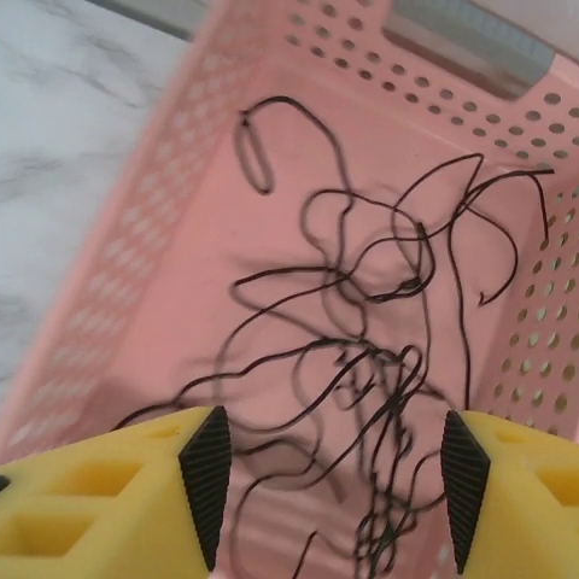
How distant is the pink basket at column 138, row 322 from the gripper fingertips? I'd put it at 0.178 m.
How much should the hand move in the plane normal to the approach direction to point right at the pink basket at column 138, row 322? It's 0.104 m left and 0.060 m down in the gripper's frame.
